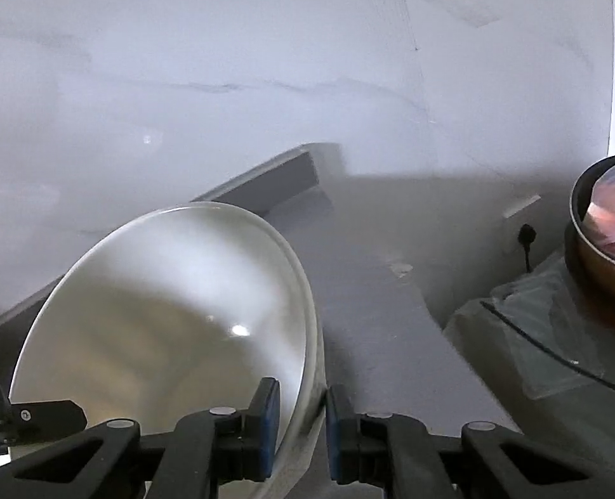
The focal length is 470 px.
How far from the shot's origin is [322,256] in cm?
45.0

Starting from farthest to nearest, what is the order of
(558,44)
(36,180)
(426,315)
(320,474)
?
(558,44) > (36,180) > (426,315) > (320,474)

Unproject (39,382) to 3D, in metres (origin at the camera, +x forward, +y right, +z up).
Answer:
(0.176, -0.118, -0.057)

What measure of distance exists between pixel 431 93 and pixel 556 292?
0.330m

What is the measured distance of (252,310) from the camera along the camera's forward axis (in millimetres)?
189

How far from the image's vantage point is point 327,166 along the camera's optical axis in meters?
0.543

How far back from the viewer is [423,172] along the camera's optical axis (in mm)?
605

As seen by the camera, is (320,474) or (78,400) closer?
(78,400)

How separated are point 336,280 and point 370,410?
134 mm

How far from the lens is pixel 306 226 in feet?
1.600

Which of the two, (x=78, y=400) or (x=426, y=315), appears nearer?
(x=78, y=400)

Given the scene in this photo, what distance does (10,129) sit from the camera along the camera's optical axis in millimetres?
377

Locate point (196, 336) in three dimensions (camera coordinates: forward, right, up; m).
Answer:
(0.200, -0.049, -0.038)

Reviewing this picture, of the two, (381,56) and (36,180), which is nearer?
(36,180)

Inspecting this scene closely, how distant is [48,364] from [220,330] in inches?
3.16

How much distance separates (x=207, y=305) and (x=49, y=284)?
1.245ft

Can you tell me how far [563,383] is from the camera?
51.0 centimetres

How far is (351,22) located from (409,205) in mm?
266

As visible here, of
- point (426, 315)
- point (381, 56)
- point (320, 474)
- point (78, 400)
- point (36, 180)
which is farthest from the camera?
point (381, 56)

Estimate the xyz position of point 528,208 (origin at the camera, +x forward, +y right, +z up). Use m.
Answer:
(0.730, 0.370, 0.073)

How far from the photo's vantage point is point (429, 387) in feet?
1.050

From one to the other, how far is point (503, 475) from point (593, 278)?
58.1 centimetres

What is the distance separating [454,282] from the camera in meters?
0.767
